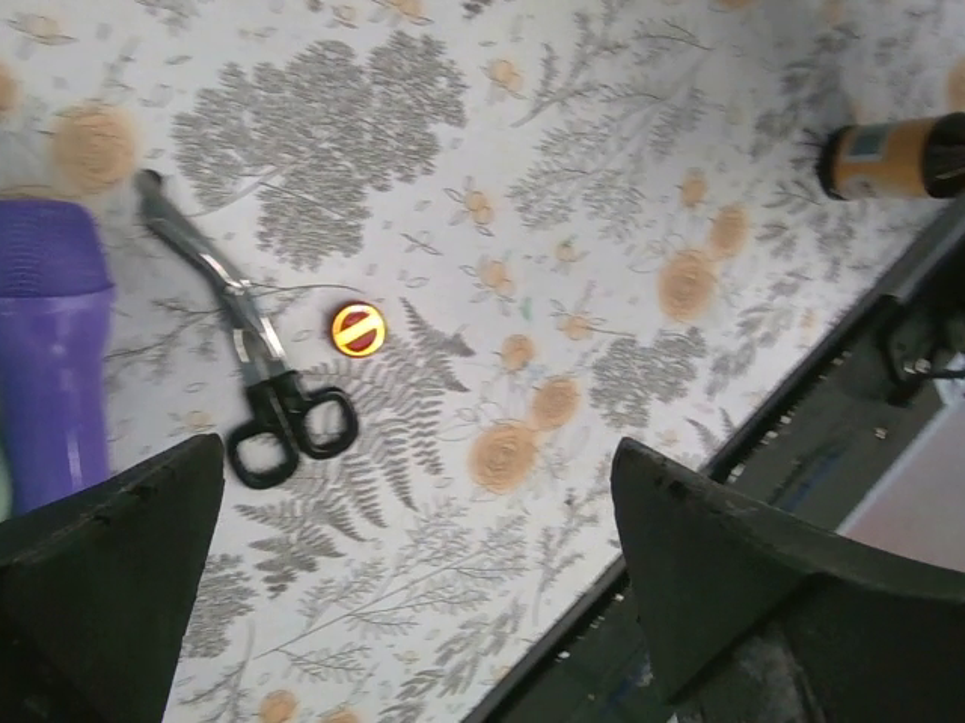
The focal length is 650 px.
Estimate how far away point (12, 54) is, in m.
0.229
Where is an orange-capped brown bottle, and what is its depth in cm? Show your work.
Position in the image: (908, 158)
Edges: (932, 117), (942, 198)
Size in the image = √((942 - 932)² + (198 - 117)²) = 82 px
Physical size ≈ 4.3 cm
Depth = focal length × physical size / size in the image = 650 × 4.3 / 82 = 34.1 cm
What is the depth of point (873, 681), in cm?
6.1
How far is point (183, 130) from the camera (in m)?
0.255
